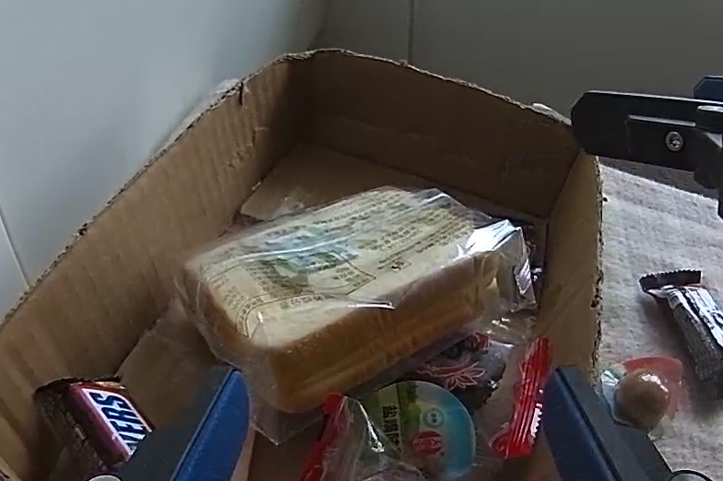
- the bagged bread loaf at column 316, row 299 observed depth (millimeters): 182
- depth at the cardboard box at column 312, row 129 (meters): 0.328
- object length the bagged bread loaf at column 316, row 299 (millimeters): 108
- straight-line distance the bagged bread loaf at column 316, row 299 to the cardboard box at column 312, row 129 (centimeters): 16.8
